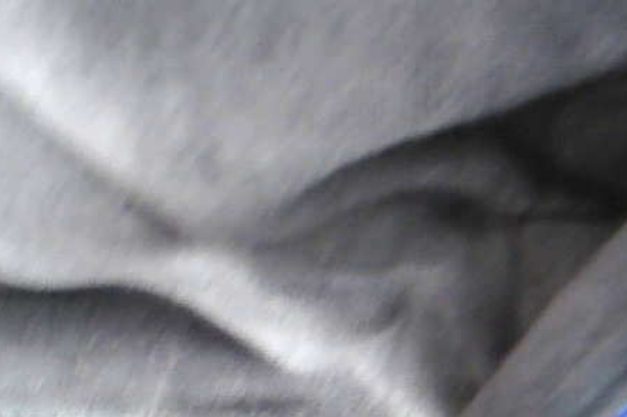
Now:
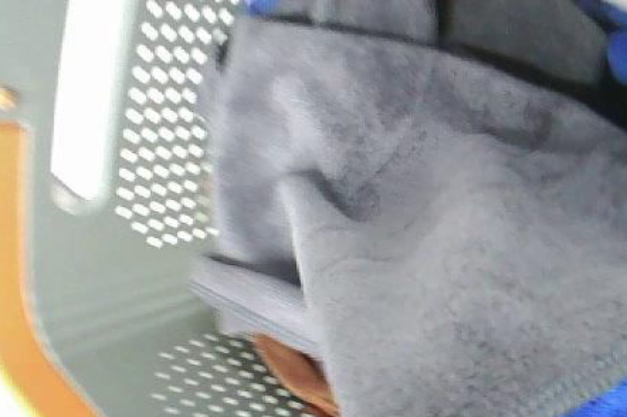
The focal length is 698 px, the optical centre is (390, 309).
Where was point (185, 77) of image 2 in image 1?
out of view
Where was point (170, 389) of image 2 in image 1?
out of view
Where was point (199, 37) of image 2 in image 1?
out of view
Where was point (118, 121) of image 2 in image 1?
out of view
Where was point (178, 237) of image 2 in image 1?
out of view
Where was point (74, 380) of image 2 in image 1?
out of view
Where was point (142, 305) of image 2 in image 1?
out of view
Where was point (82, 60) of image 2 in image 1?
out of view
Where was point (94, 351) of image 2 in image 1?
out of view
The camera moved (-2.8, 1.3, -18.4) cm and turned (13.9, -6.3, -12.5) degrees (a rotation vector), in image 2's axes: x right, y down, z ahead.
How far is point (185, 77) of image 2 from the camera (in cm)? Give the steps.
Match in image 1: out of view, so can't triangulate
Depth ≈ 34.3 cm
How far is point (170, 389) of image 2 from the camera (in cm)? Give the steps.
Match in image 1: out of view, so can't triangulate
Depth ≈ 36.5 cm
